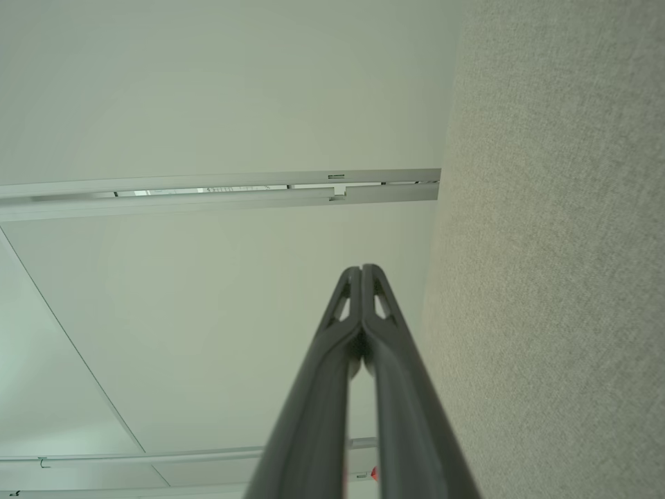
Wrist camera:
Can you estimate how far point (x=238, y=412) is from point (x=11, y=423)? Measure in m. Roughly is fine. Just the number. 0.75
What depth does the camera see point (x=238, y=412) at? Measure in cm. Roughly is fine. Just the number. 116
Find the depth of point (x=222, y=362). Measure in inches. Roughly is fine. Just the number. 41
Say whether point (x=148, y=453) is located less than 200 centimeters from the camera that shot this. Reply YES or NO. YES
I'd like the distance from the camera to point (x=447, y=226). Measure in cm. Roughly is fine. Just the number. 38
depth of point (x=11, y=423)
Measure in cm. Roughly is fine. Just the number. 112
